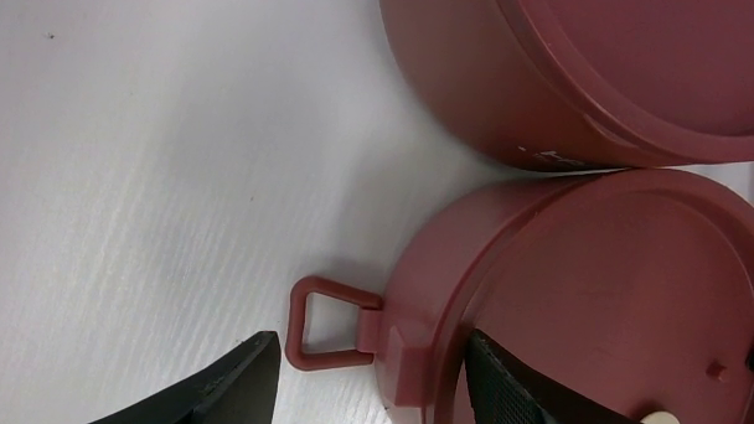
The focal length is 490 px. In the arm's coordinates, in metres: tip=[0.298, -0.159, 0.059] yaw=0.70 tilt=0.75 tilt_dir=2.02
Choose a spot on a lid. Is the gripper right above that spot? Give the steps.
Lid: at (652, 56)
Spot straight below the gripper: (338, 308)
Offset right in the picture ≈ 0.069 m
Offset up in the picture ≈ 0.079 m
Picture right, in the arm's axes = (cos(yaw), sin(yaw)) = (cos(0.70), sin(0.70)) = (0.765, 0.644)
Picture up, in the arm's axes = (-sin(yaw), cos(yaw)) = (-0.644, 0.765)
Move = offset right * picture right + offset up * picture up = 0.069 * (0.765, 0.644) + 0.079 * (-0.644, 0.765) = (0.002, 0.105) m
Target = tip + move = (0.298, -0.159) + (0.002, 0.105) = (0.300, -0.054) m
Length of the move = sqrt(0.002^2 + 0.105^2) = 0.105 m
Lined up (within 0.02 m)? 0.105 >= 0.02, so no
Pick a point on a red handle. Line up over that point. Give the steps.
Red handle: at (309, 361)
Spot straight below the gripper: (338, 308)
Offset right in the picture ≈ -0.013 m
Offset up in the picture ≈ -0.020 m
Picture right, in the arm's axes = (cos(yaw), sin(yaw)) = (cos(0.70), sin(0.70)) = (0.765, 0.644)
Picture up, in the arm's axes = (-sin(yaw), cos(yaw)) = (-0.644, 0.765)
Move = offset right * picture right + offset up * picture up = -0.013 * (0.765, 0.644) + (-0.020) * (-0.644, 0.765) = (0.003, -0.024) m
Target = tip + move = (0.298, -0.159) + (0.003, -0.024) = (0.301, -0.183) m
Length of the move = sqrt(0.003^2 + (-0.024)^2) = 0.024 m
Lined up before moving (within 0.02 m)? 0.024 >= 0.02, so no
